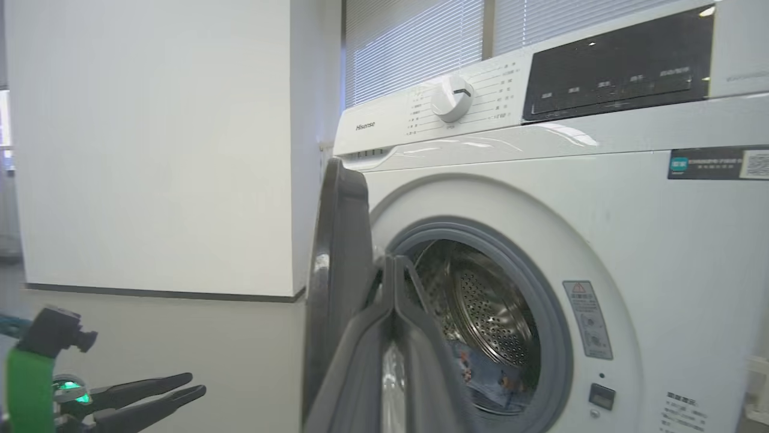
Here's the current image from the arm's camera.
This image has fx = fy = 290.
### dist the dial @ (452, 95) to the blue label @ (679, 163)? A rough figure will do.
roughly 215 mm

### How broad is the dial @ (452, 95)? A rough figure will do.
roughly 46 mm

### Could you figure out which of the blue label @ (679, 163) and the dial @ (452, 95) is farther away?
the dial

